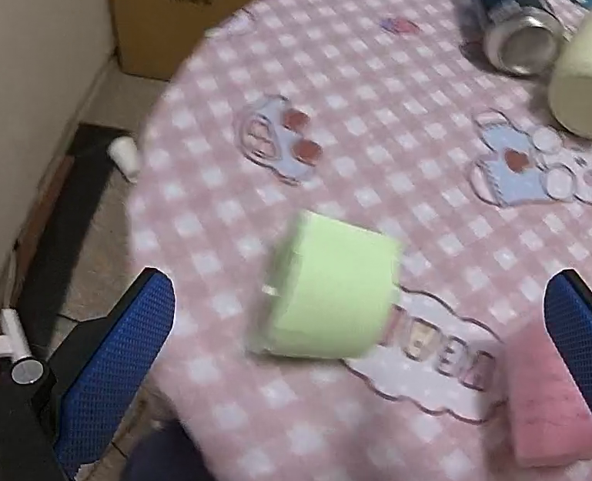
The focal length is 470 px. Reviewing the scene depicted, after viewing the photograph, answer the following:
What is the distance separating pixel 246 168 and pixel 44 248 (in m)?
0.90

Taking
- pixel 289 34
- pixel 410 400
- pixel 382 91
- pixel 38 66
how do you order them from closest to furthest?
pixel 410 400, pixel 382 91, pixel 289 34, pixel 38 66

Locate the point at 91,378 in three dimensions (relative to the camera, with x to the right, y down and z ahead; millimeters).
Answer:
(-39, 27, 82)

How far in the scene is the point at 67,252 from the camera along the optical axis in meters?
0.98

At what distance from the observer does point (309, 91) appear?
30.3cm

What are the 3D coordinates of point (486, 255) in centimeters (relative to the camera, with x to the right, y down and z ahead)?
(10.6, 1.1, 25.1)

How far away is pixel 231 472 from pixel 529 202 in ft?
0.75

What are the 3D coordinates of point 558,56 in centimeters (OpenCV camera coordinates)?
(20.1, -13.5, 30.2)

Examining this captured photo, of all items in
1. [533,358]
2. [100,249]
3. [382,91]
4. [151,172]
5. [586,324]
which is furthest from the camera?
[100,249]

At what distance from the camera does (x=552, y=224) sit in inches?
10.43

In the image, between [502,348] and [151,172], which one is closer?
[502,348]

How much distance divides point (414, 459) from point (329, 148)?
181mm

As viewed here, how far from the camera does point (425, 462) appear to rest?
19.3 cm

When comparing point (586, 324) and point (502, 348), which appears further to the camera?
point (502, 348)

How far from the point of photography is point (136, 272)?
227 millimetres

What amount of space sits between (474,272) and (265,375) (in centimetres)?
12.3

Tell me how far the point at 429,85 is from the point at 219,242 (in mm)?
191

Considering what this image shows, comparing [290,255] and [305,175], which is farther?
[305,175]

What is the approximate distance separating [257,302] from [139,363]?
125 mm

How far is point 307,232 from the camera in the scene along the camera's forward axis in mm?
178

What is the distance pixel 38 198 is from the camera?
0.97m

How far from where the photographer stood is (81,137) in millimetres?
1132

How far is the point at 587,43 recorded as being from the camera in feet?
0.89
